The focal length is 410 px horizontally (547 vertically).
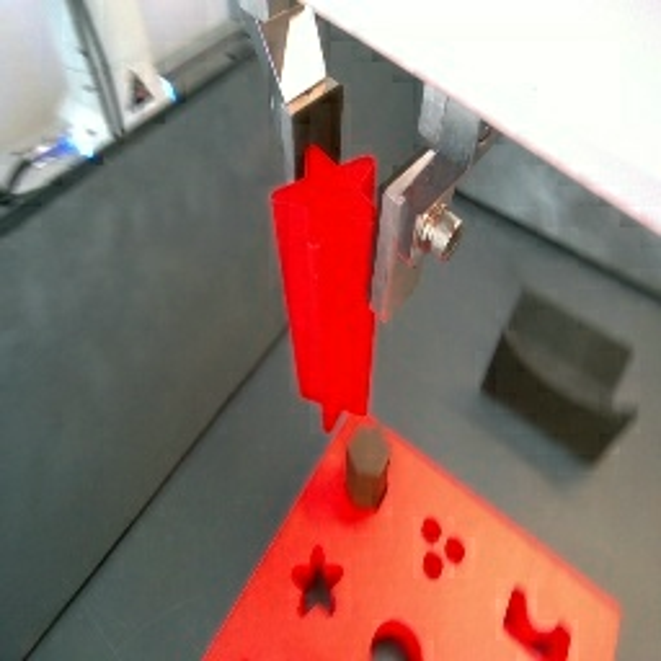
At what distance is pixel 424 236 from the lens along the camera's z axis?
11.6 cm

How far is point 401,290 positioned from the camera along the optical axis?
0.135 m

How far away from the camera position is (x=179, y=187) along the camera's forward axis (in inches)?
16.03

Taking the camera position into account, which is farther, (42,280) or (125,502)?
(125,502)

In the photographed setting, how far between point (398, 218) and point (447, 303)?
0.410 meters

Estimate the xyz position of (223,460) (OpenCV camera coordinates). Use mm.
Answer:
(-99, 95, 402)

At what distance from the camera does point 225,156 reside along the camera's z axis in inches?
17.26

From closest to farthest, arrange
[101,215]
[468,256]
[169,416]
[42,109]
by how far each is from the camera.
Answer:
[101,215]
[169,416]
[468,256]
[42,109]

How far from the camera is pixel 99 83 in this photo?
49.6 cm

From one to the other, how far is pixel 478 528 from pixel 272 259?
29.6 centimetres

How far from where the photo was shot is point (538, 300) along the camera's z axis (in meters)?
0.455

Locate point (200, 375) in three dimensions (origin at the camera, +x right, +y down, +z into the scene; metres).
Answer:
(-0.125, 0.032, 0.413)

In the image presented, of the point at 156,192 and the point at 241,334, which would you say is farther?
the point at 241,334

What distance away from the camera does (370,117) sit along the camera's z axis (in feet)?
1.853

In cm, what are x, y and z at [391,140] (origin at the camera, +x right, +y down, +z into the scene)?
(10.0, -21.1, 58.9)

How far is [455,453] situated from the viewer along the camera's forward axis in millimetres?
403

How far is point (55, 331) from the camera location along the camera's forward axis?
0.337m

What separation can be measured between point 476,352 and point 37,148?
2.285ft

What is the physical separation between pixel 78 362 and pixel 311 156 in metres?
0.300

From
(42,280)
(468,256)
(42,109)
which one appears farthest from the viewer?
(42,109)

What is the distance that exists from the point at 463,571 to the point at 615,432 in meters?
0.179

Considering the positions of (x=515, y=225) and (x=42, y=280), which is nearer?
(x=42, y=280)

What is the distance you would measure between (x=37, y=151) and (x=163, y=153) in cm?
38.0
